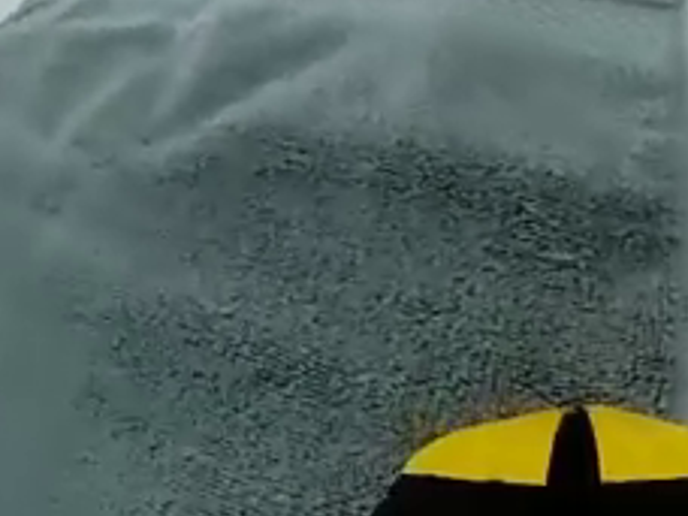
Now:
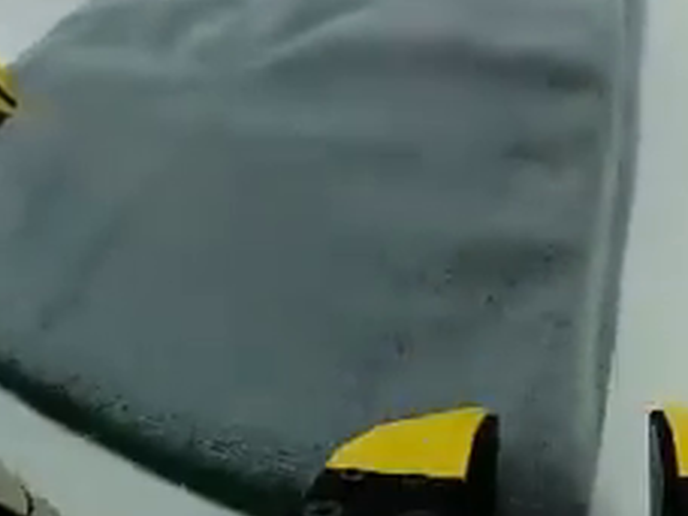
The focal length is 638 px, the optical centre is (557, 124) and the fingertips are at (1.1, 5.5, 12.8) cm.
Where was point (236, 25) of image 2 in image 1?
[151, 76]
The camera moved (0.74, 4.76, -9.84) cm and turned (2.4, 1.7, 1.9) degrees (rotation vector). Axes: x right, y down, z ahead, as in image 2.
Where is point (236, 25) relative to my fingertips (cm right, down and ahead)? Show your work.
In image 1: (151, 76)
Lens distortion: too large to triangulate
Depth ≈ 28.9 cm
Right of the camera ≈ -16.1 cm
Down from the camera ≈ -5.0 cm
Offset = (right, down, depth) - fingertips = (-16.1, -5.0, 28.9) - (1.1, 5.5, 12.8) = (-17.2, -10.5, 16.1) cm
Would closing now pinch that exact spot? no
